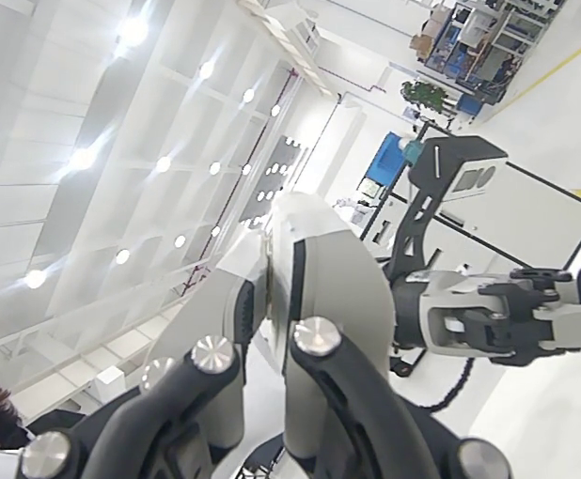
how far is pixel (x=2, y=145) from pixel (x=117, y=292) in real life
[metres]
Straight line: 3.078 m.
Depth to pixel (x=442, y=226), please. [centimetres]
Close to 228.2 cm.
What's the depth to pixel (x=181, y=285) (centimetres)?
About 774.5 cm.
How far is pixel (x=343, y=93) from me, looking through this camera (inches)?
It's roughly 270.4 in from the lens.
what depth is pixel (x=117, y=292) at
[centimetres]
Maybe 632.7 cm.
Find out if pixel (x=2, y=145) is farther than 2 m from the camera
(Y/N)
Y
